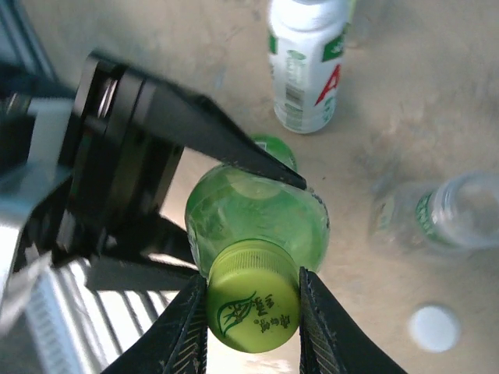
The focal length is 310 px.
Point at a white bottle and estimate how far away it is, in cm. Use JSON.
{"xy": [306, 27], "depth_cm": 19.1}
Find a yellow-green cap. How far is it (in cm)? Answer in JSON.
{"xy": [253, 292], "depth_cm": 8.3}
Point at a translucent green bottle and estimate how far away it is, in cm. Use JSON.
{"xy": [257, 227], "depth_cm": 11.9}
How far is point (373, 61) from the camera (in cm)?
35.2
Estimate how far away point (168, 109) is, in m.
0.119
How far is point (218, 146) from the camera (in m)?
0.127
